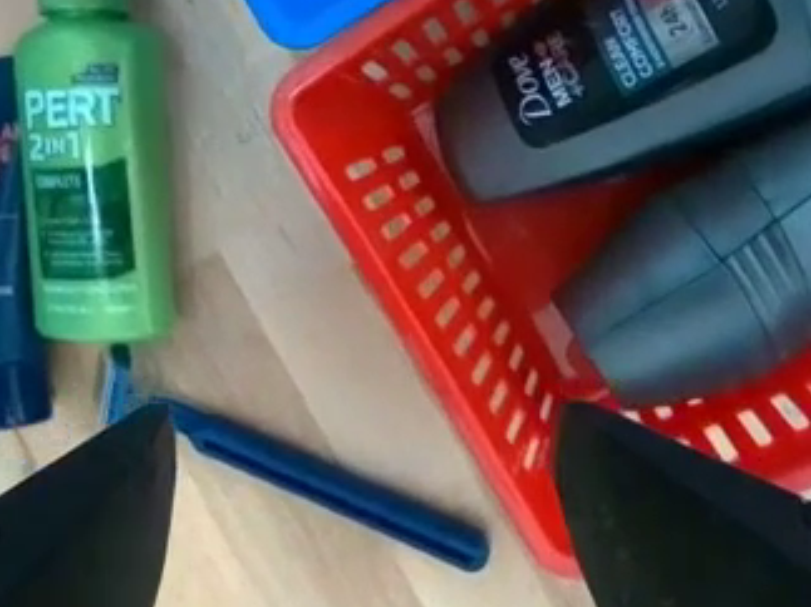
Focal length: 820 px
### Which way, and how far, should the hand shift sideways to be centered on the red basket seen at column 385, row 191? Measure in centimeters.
0.6cm right.

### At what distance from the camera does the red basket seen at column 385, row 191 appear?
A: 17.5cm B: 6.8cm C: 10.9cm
A

